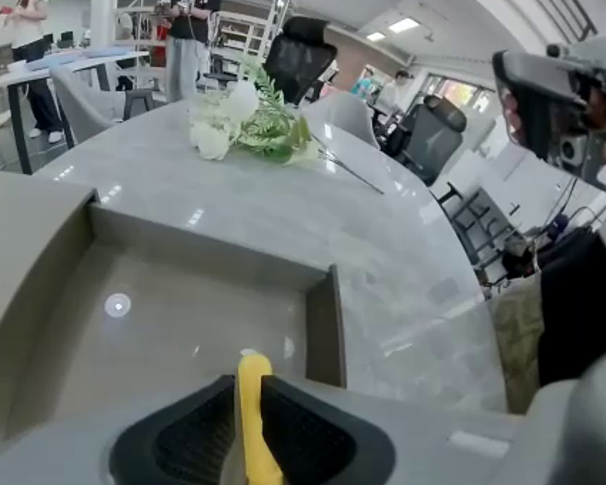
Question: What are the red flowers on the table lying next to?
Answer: The flowers are white, not red.

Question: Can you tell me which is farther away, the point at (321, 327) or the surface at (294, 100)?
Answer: the surface at (294, 100)

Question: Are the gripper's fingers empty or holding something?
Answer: The fingers are closed around a yellow object.

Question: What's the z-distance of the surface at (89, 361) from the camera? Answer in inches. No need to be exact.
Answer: 3in

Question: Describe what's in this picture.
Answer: A gripper with black fingers holds a yellow object near a shallow grey compartment at a glossy table with a bouquet on it, in a busy room with chairs and people.

